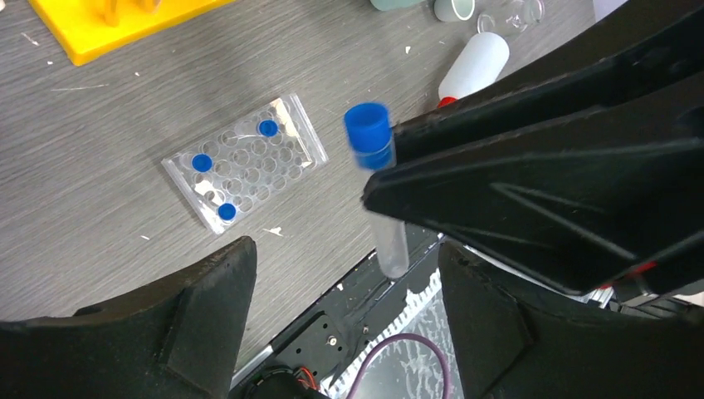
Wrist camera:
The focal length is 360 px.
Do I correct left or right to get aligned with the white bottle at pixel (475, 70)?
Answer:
right
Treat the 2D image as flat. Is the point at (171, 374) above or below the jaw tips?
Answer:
below
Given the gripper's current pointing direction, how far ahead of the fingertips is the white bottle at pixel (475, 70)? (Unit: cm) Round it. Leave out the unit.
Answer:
34
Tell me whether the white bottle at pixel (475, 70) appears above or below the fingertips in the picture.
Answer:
above
